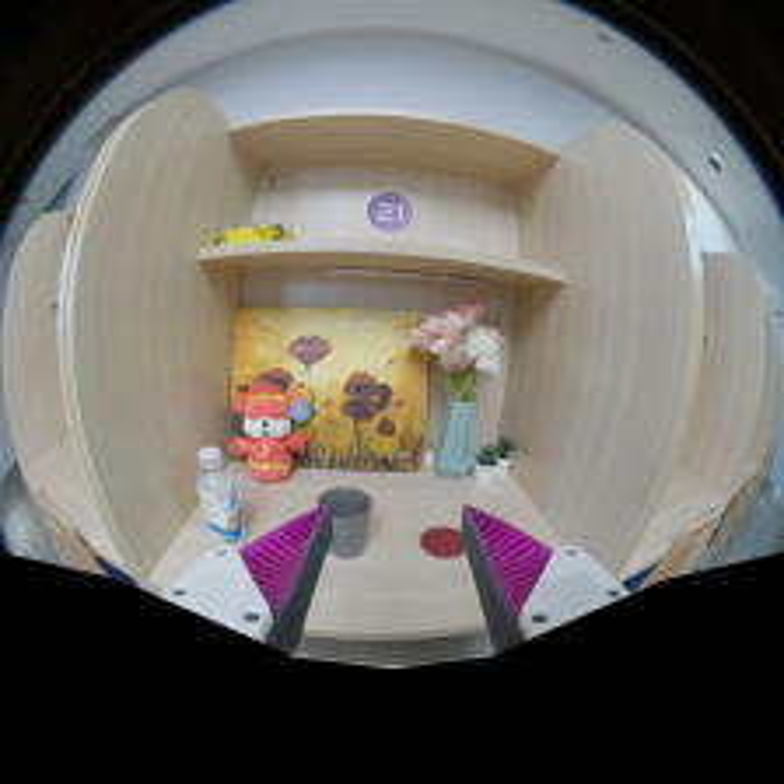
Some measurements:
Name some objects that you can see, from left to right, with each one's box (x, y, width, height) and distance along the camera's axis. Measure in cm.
- clear plastic bottle: [196, 448, 46, 94]; 39.9 cm
- yellow object: [214, 224, 80, 21]; 51.2 cm
- red plush toy: [228, 385, 84, 98]; 63.3 cm
- yellow flower painting: [231, 308, 196, 164]; 73.8 cm
- gray cup: [318, 486, 53, 74]; 50.0 cm
- pink and white flower: [410, 301, 94, 98]; 62.4 cm
- red round coaster: [420, 528, 46, 32]; 50.4 cm
- teal vase: [434, 399, 42, 81]; 69.9 cm
- small potted plant: [476, 444, 21, 42]; 71.3 cm
- small potted plant: [497, 438, 17, 42]; 73.3 cm

